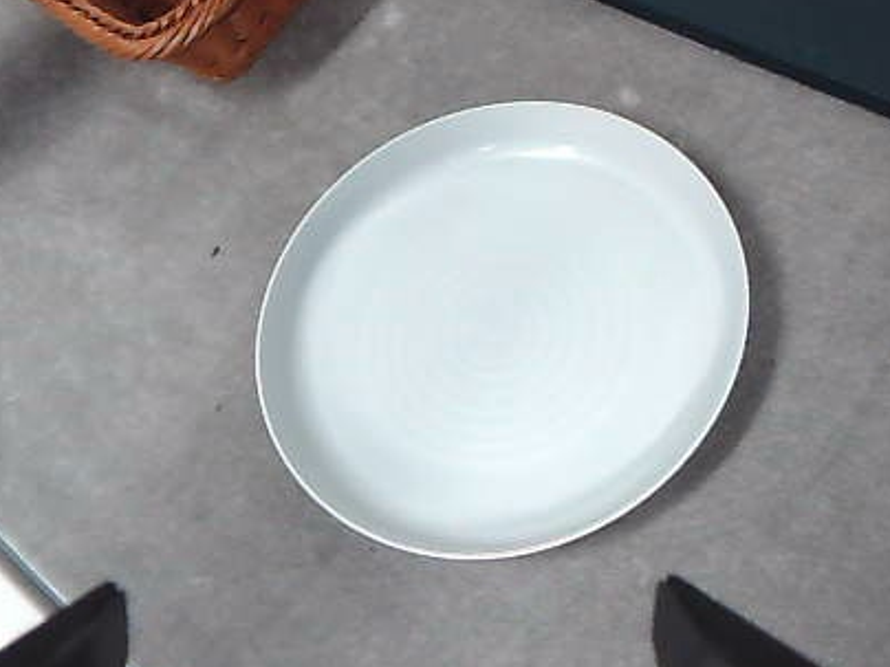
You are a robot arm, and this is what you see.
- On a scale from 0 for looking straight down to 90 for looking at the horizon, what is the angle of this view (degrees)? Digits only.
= 30
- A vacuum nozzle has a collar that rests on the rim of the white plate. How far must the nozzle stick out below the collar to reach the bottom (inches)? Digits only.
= 0.5
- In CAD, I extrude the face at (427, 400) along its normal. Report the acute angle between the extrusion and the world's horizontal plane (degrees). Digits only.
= 89
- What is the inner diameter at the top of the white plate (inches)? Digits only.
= 6.9
